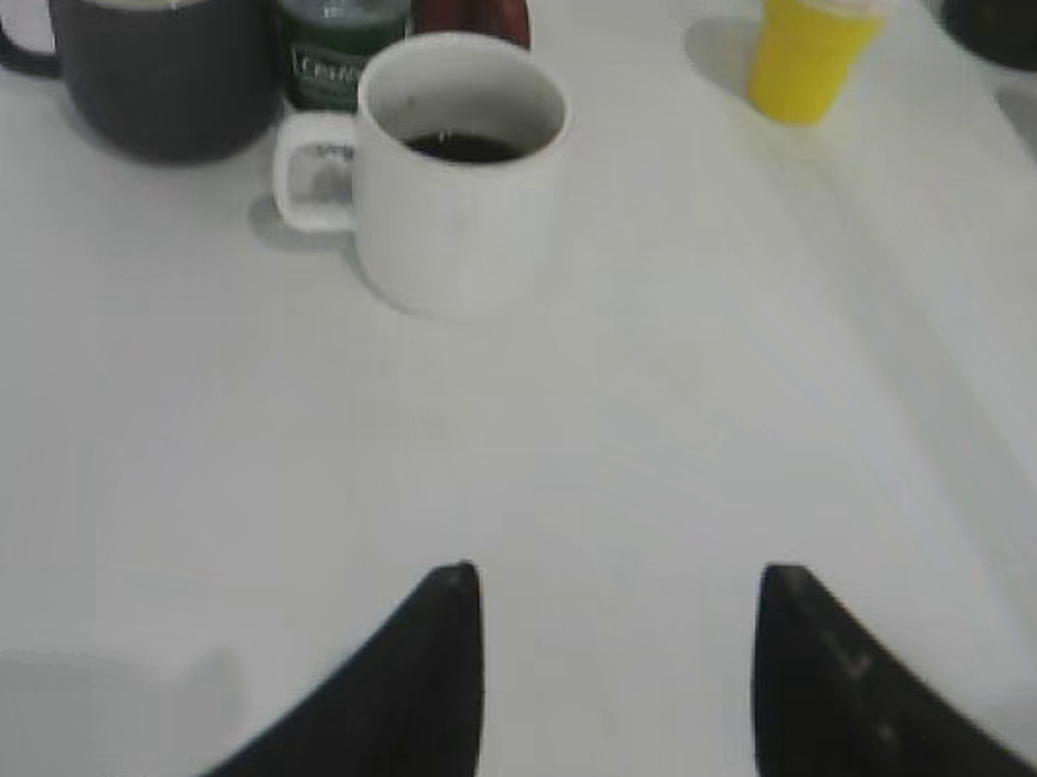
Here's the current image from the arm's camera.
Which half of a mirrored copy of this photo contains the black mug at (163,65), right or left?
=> Right.
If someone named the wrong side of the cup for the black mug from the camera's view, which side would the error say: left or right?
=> Right.
